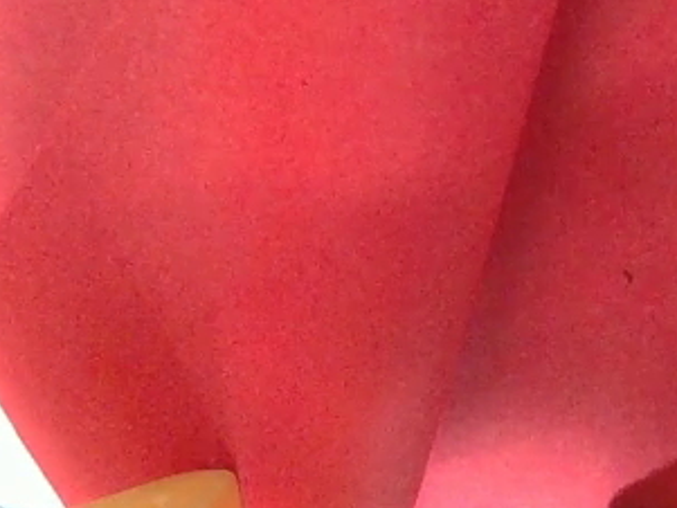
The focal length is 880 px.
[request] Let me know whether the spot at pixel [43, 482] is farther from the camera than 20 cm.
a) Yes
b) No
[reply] b
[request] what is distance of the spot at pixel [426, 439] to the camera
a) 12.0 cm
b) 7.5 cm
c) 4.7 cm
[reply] b
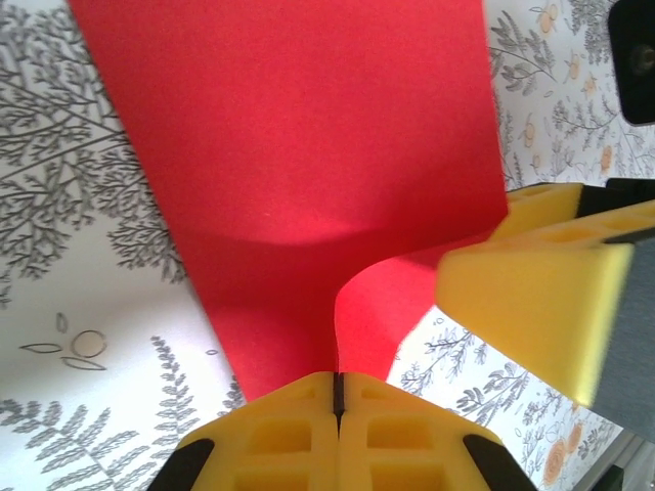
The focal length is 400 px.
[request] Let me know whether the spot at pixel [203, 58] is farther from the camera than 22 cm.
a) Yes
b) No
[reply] b
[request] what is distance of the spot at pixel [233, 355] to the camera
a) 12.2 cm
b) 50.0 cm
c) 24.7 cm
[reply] a
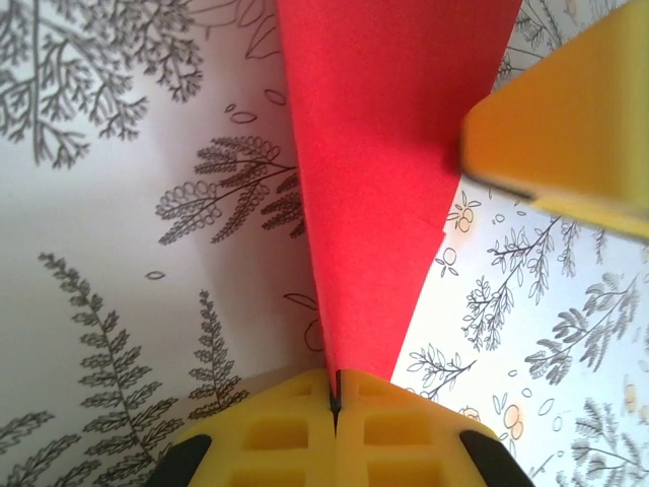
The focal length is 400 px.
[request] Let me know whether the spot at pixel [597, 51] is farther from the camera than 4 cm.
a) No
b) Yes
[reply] b
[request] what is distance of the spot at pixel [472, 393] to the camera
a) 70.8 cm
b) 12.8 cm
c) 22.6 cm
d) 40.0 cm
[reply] b
